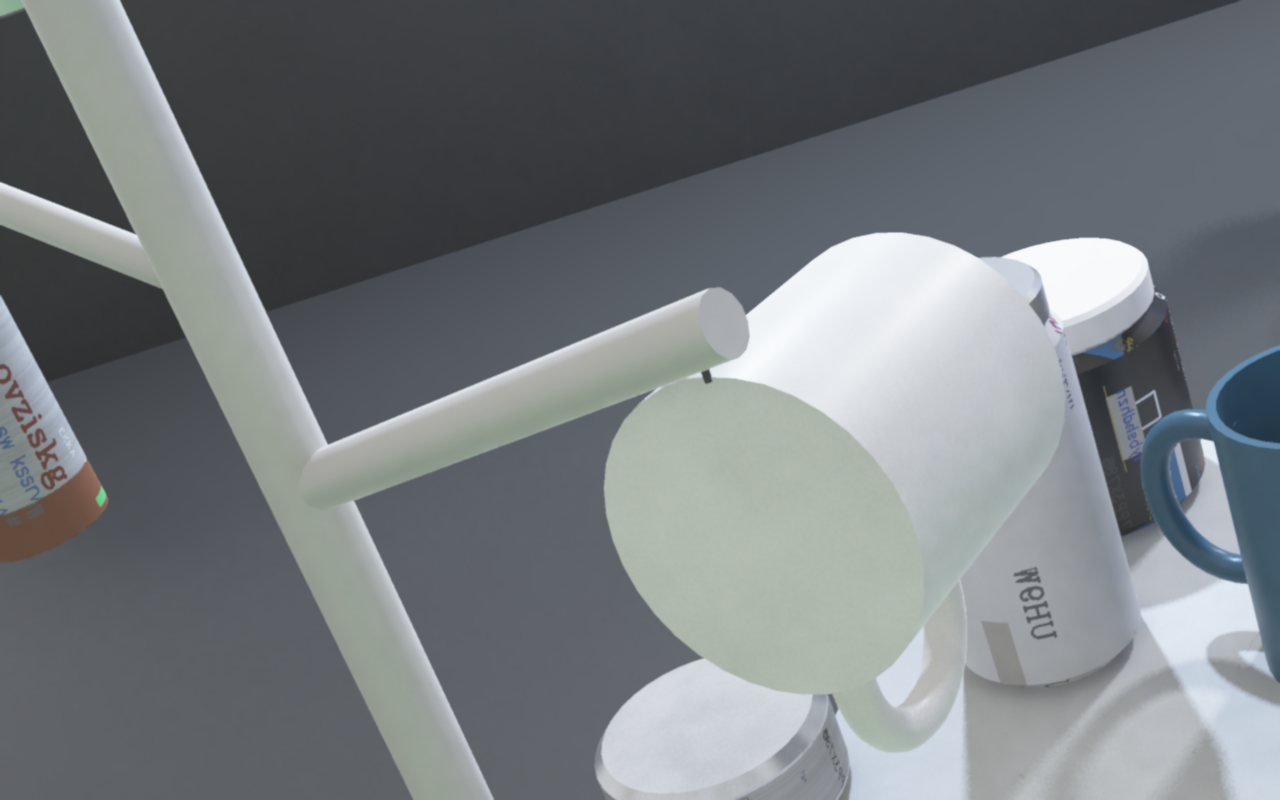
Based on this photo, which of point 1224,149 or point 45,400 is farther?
point 1224,149

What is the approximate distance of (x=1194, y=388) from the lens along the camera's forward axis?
2.573ft

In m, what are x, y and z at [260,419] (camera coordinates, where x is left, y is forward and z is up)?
(0.085, 0.404, -0.004)

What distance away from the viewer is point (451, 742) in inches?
17.52

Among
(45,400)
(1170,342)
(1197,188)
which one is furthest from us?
(1197,188)

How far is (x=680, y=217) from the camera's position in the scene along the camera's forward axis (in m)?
1.23

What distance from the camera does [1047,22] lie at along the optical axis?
1.25m

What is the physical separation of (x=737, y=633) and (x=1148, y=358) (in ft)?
1.17

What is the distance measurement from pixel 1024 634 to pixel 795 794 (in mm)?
97

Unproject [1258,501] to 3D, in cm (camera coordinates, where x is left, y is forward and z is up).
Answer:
(-19.0, 55.0, -3.1)

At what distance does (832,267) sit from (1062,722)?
0.29 m

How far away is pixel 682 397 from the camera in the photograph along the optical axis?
34.5 cm

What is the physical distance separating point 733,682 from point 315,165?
78.0 centimetres

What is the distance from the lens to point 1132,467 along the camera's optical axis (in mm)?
681

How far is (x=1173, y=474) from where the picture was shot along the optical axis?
2.266 ft

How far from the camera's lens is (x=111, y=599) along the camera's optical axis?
98.2cm

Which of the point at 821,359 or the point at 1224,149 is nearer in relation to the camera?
the point at 821,359
